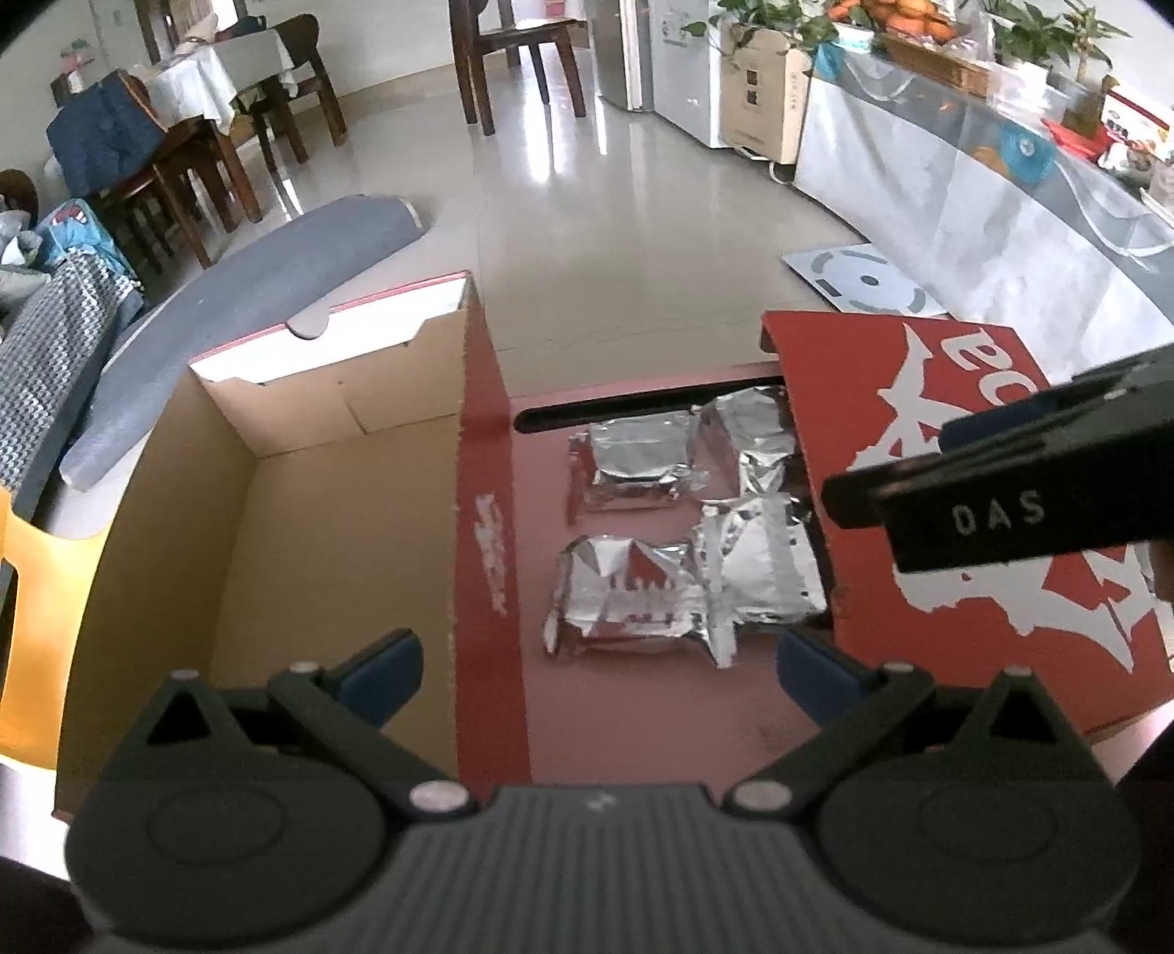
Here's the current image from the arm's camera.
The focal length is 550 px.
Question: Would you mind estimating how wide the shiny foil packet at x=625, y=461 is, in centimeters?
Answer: Approximately 7.3 centimeters.

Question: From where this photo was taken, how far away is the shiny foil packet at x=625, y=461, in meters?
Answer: Approximately 0.320 meters.

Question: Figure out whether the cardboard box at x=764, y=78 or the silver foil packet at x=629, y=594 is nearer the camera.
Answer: The silver foil packet.

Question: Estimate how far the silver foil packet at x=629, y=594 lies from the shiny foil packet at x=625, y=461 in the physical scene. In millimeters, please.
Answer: Approximately 86 millimeters.

